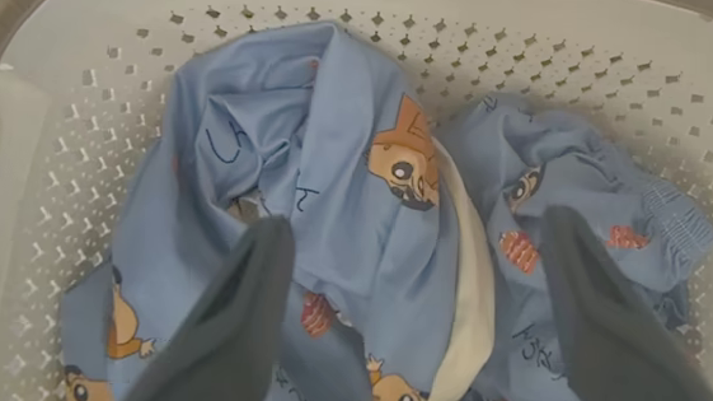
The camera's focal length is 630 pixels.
distance camera the spot at <432, 251>
(in millimetres) 224
Say the depth of the spot at <639, 208>. (in millimetres) 227
Tell me how far into the scene the spot at <533, 187> sits, measured from the camera. (in millimetres) 239
In three-dimensional space, how far apart are the spot at <475, 64> and the spot at <639, 208>? (in millimetres) 85
